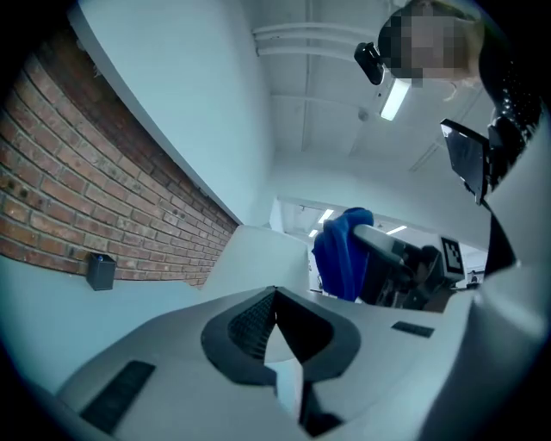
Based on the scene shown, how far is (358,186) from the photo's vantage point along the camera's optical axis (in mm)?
2059

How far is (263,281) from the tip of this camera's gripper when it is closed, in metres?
0.055

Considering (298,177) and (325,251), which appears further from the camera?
(298,177)

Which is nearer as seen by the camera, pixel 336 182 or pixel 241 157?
pixel 241 157

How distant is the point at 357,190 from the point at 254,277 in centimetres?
248.7

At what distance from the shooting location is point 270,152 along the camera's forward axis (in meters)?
2.065

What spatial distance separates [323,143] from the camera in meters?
2.186

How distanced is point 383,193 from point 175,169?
296.8 centimetres

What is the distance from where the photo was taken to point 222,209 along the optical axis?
1261 millimetres

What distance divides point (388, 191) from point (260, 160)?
2415mm

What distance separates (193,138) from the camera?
1.854 ft

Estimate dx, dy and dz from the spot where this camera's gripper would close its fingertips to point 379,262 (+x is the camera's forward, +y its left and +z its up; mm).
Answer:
(44, -144, -4)

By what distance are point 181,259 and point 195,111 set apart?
0.952m

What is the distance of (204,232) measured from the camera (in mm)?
1043

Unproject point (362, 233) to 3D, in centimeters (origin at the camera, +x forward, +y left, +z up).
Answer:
(16.4, -12.6, -1.6)

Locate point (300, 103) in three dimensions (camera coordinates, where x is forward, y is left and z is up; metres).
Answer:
(1.475, -0.385, 1.726)

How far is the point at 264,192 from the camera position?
2.048 m

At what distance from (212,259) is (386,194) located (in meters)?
2.995

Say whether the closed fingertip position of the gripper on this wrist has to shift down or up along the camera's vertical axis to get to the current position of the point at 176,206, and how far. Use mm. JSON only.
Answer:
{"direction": "up", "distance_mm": 158}

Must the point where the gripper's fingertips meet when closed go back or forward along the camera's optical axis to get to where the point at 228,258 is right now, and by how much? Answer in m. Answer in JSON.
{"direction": "forward", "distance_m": 0.075}

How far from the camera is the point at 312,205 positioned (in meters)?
2.222

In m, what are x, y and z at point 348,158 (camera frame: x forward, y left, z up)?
(2.260, -1.492, 1.307)

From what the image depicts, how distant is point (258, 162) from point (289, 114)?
0.999 meters

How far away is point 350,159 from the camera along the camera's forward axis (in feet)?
7.366

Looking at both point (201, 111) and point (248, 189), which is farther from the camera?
point (248, 189)

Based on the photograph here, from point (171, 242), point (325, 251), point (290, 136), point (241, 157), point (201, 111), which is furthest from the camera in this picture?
point (290, 136)

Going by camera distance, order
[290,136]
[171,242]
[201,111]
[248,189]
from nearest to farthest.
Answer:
[201,111] < [171,242] < [248,189] < [290,136]
